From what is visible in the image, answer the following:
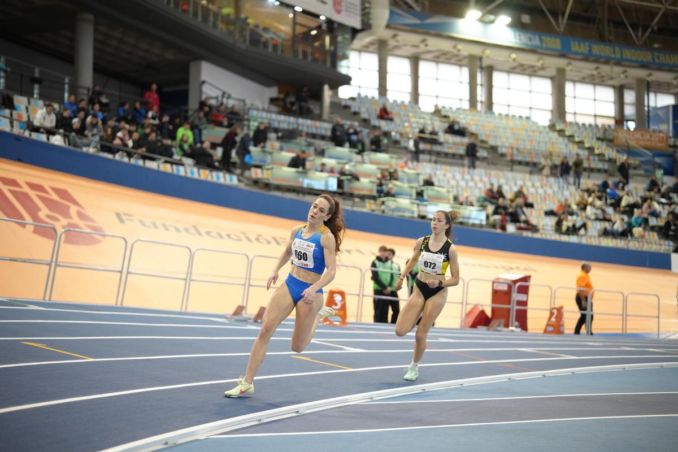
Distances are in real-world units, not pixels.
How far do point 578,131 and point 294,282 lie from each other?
42.0 m

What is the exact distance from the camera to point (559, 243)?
28.5 m

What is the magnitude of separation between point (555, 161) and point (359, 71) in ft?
50.5

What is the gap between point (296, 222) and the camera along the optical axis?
2225 centimetres

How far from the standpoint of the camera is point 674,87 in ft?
175

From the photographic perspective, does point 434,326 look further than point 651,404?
Yes

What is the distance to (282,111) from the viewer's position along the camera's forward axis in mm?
31828

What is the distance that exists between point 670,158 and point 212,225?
3606cm

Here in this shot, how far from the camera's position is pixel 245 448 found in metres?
4.43

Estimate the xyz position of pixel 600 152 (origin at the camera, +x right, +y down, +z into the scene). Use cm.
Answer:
(1574, -444, 4256)

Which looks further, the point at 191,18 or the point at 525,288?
the point at 191,18

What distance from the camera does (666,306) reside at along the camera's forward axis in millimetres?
22219

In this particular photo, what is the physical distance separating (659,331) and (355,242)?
8.87 meters

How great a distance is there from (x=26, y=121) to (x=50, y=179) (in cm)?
185

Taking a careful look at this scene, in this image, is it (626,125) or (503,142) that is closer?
(503,142)

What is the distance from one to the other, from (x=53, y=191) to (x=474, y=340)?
9.65m

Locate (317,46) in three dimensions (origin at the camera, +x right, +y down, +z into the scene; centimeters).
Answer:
(-100, -825, 3250)

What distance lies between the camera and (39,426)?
174 inches

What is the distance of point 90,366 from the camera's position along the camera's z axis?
21.1 ft

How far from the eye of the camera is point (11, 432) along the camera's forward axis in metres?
4.21

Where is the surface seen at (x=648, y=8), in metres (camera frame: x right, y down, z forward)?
(21.93, -15.37, 50.00)

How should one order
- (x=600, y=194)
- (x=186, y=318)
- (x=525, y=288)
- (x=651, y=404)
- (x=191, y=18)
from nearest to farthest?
(x=651, y=404), (x=186, y=318), (x=525, y=288), (x=191, y=18), (x=600, y=194)

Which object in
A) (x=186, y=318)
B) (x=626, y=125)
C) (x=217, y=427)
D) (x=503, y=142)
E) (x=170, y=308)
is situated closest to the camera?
(x=217, y=427)
